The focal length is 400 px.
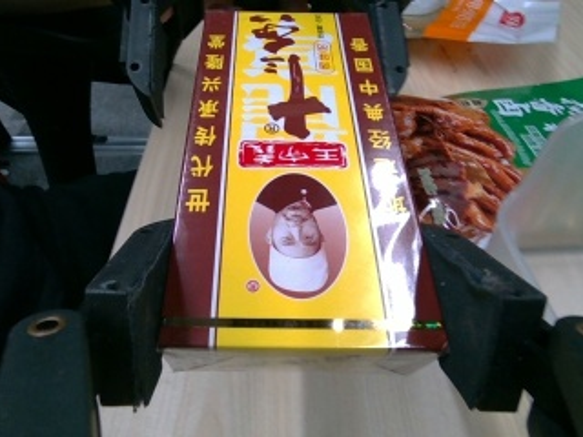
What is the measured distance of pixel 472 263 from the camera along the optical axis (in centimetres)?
8.0

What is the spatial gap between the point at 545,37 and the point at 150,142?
1.114 feet

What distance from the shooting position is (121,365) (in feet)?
0.216

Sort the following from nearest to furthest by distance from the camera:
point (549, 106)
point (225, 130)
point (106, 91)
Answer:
point (225, 130)
point (549, 106)
point (106, 91)

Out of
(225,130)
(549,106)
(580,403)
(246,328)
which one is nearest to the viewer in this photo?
(580,403)

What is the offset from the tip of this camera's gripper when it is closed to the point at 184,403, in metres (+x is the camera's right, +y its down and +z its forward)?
(-0.047, 0.078, 0.065)

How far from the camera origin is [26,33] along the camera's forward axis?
326 millimetres

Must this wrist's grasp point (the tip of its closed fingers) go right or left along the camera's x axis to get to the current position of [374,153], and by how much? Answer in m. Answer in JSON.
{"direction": "right", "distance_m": 0.023}

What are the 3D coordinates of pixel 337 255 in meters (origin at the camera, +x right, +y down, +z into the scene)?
(0.010, 0.008, 0.089)

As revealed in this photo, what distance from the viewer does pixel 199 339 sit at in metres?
0.078

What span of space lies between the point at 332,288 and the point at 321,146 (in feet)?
0.131

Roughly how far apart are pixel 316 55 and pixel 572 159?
0.421 ft

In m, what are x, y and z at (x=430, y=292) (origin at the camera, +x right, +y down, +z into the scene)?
(0.029, 0.016, 0.087)

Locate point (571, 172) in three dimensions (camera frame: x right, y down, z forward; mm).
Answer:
(126, -21, 191)

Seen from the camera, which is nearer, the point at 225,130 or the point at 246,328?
the point at 246,328

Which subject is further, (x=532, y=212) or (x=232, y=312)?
(x=532, y=212)

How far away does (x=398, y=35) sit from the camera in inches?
6.14

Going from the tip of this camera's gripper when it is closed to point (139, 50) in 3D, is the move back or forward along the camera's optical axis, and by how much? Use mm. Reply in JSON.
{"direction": "forward", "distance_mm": 27}

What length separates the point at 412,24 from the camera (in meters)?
0.365

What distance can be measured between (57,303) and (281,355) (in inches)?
9.67

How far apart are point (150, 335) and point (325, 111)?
7.8cm

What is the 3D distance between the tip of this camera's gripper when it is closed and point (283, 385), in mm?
102

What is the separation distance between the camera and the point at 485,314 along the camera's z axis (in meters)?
0.071

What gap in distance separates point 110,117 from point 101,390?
149.2 centimetres

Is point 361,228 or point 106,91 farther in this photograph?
point 106,91

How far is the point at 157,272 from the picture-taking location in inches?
3.02

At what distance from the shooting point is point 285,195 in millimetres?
96
